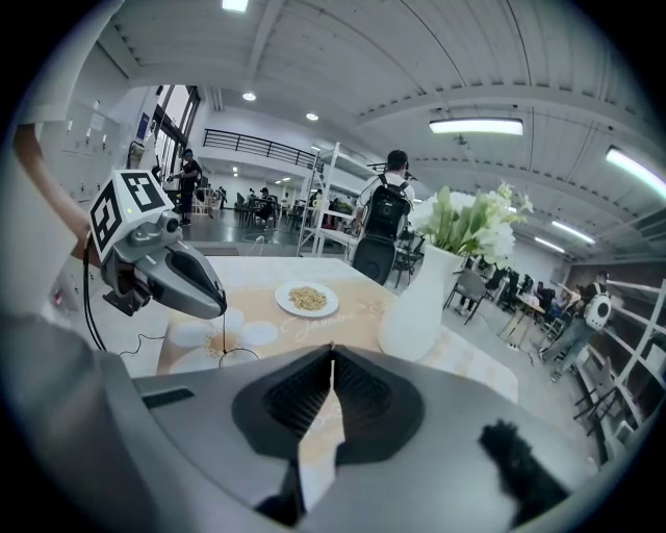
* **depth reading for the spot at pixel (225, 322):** 23.8 cm
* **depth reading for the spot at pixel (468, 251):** 16.9 cm
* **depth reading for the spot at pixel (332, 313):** 34.7 cm
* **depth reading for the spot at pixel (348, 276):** 59.1 cm
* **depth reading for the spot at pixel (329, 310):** 34.0 cm
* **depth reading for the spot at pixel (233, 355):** 18.7 cm
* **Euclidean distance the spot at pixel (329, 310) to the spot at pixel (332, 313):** 1.3 cm
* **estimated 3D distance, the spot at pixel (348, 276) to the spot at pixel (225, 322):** 43.4 cm
